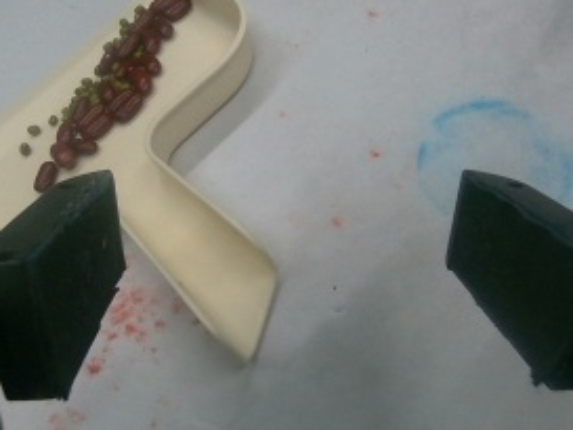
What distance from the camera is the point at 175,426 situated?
0.13 meters

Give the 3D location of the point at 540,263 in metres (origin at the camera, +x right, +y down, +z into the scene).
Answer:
(0.043, 0.008, 0.080)

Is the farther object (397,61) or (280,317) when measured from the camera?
(397,61)

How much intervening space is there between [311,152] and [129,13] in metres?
0.14

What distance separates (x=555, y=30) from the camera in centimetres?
17.0

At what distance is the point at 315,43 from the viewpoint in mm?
195

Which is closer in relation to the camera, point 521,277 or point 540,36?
point 521,277

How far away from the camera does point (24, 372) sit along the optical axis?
0.07 meters

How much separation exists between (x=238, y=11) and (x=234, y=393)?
0.15 meters

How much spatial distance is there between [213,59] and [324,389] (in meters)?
0.15

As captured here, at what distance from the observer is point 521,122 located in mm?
155

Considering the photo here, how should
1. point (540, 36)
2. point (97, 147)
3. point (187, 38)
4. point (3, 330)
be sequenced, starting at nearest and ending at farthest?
point (3, 330) < point (540, 36) < point (97, 147) < point (187, 38)

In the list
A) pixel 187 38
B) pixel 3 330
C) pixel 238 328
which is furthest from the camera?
pixel 187 38

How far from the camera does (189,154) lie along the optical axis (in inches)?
7.13

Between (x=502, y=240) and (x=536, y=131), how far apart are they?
80 millimetres

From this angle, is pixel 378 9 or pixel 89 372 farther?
pixel 378 9

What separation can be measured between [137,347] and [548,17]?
0.616ft

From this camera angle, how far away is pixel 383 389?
4.88 inches

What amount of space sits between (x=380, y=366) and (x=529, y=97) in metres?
0.10

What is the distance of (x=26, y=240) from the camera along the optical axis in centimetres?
7.4

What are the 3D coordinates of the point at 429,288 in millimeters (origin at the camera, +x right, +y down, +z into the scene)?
(41, 22, 135)

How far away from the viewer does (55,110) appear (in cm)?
21.5

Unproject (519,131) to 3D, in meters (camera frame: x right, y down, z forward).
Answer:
(0.076, -0.027, 0.153)
